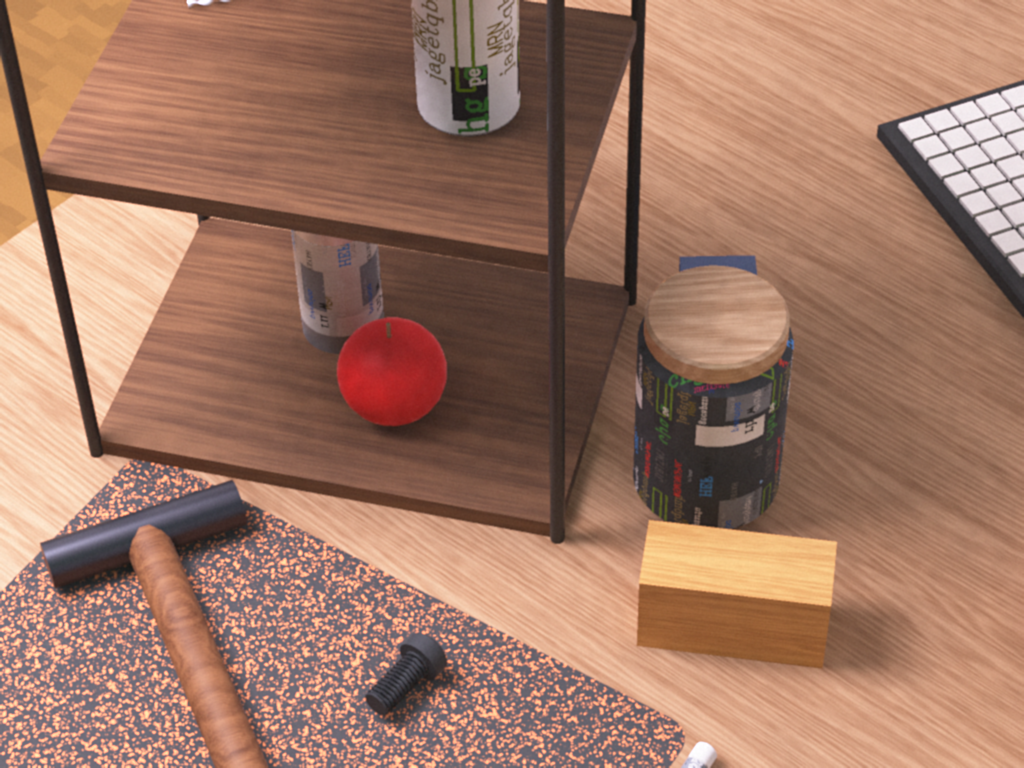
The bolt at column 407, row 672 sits 1.2 metres from the camera.
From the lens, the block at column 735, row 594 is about 1.2 metres away.
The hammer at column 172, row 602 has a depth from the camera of 1.3 metres.
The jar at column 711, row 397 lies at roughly 1.2 metres from the camera.
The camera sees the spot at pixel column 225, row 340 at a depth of 1.4 metres.
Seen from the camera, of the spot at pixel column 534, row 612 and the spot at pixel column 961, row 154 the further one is the spot at pixel column 961, row 154.
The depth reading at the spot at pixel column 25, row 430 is 1.4 metres.
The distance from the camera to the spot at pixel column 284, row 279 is 1.4 metres.
